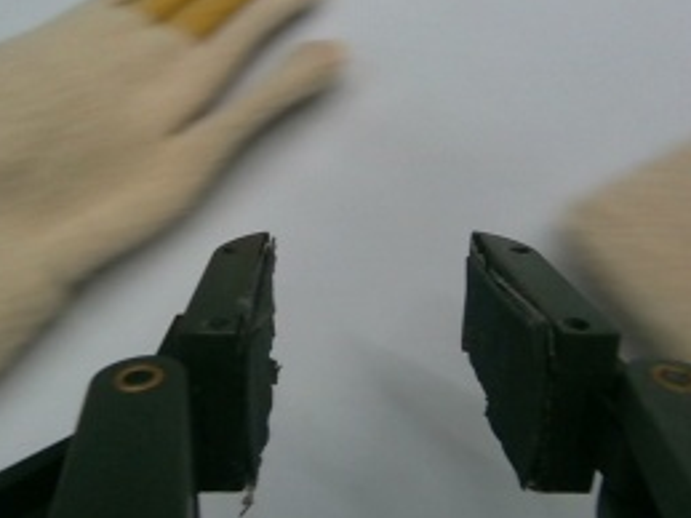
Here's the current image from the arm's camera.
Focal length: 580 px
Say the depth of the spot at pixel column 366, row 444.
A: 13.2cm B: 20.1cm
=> A
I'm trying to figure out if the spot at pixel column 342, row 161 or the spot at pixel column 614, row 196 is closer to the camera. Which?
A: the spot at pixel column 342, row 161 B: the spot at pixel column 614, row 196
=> B
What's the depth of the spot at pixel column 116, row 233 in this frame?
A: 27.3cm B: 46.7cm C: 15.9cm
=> C
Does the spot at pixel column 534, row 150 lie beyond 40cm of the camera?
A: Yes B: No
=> B
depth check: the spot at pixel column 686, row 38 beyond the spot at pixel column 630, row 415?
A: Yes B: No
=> A
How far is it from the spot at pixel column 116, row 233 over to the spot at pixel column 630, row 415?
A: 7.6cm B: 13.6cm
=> B
